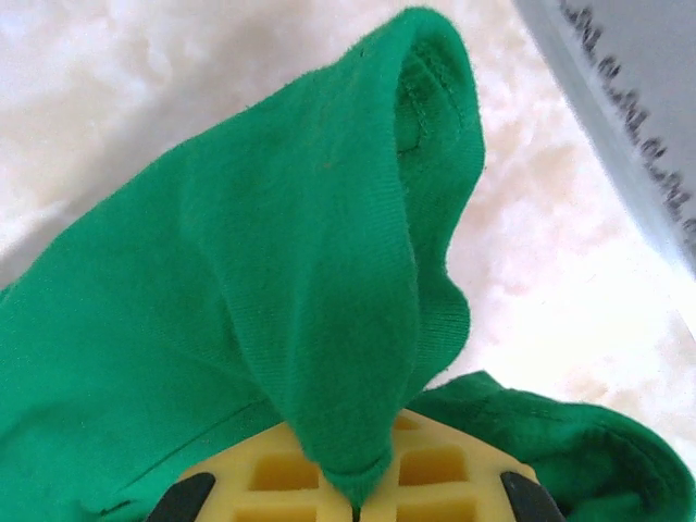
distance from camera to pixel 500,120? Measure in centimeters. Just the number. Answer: 21.6
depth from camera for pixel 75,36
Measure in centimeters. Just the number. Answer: 17.9
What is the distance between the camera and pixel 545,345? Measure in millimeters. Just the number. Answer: 216
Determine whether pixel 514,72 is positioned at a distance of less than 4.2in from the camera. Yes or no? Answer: no
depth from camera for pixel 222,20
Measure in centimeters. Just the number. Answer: 19.1
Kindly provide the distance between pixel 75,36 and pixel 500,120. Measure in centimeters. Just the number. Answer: 19.8
